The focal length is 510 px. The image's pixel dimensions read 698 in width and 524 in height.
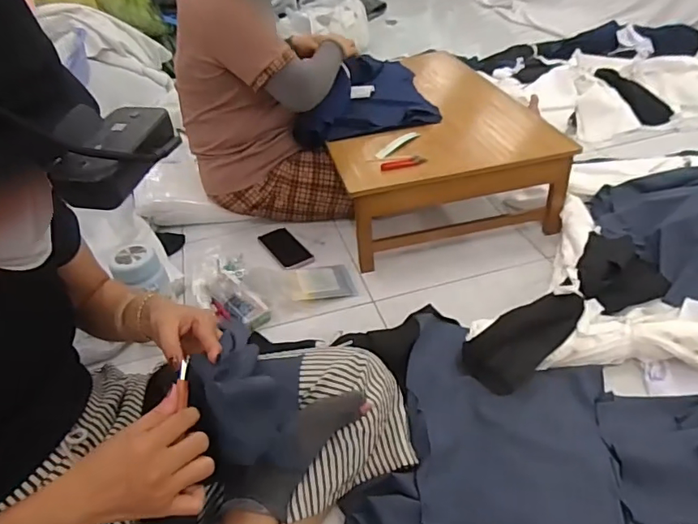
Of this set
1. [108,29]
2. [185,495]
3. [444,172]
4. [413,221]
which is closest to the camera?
[185,495]

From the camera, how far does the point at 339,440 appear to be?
0.696 m

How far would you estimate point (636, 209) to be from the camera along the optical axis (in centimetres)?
118.7

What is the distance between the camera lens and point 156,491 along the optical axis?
1.350 feet

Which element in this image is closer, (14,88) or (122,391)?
(14,88)

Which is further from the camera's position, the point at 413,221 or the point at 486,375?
the point at 413,221

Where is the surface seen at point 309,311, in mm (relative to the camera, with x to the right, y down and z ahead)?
(-85, 107, 1079)

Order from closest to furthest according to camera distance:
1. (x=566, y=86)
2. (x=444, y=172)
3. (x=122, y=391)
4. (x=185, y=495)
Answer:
1. (x=185, y=495)
2. (x=122, y=391)
3. (x=444, y=172)
4. (x=566, y=86)

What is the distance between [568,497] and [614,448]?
129 mm

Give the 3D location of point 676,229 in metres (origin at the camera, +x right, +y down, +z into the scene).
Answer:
(0.642, -0.063, 1.041)

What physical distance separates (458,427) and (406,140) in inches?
26.94

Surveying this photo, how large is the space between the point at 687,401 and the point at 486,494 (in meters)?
0.373

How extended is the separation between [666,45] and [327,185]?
1412mm

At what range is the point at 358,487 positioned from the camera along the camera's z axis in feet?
2.372

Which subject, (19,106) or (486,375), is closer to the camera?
(19,106)

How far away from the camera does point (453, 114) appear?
1.293m

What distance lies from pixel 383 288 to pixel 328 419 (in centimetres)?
46.7

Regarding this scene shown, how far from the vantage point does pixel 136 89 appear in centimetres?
187.9

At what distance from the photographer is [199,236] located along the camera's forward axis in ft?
4.381

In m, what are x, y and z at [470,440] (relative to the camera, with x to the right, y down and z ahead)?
(0.179, 0.264, 0.751)

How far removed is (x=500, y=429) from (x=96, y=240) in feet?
3.393

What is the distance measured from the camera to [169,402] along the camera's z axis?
467 millimetres

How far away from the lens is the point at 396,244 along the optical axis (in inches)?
49.24
